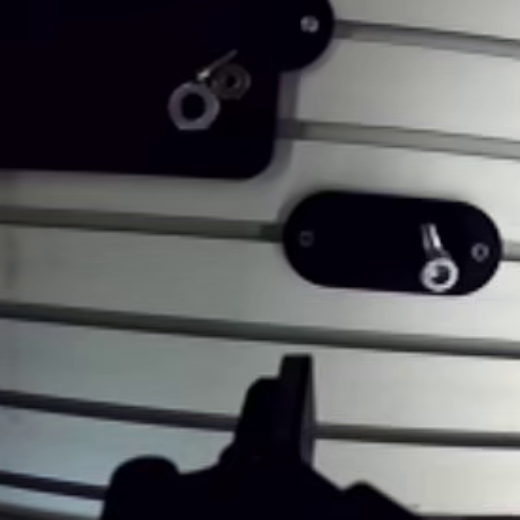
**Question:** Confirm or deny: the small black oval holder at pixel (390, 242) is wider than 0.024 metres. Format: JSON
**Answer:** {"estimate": true}

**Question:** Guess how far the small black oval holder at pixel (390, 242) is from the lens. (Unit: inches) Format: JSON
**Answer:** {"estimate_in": 13.4}

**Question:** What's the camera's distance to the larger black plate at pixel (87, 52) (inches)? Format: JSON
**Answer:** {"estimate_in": 12.6}

